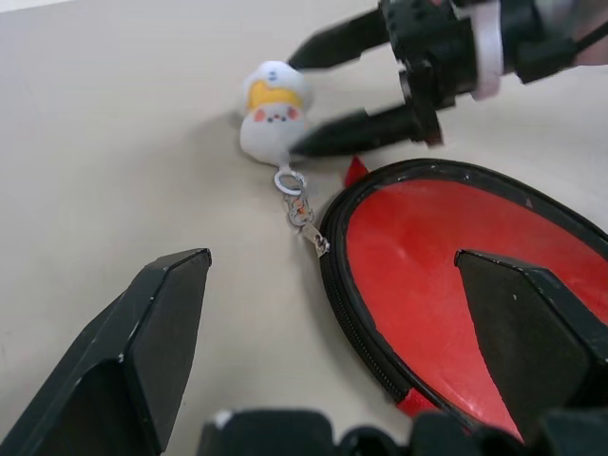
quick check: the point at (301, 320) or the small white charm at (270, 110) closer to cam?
The point at (301, 320).

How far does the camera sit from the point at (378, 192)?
~234mm.

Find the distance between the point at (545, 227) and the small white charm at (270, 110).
~196mm.

